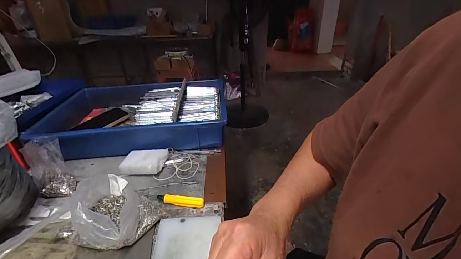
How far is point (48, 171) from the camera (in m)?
0.420
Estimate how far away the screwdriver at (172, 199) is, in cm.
40.9
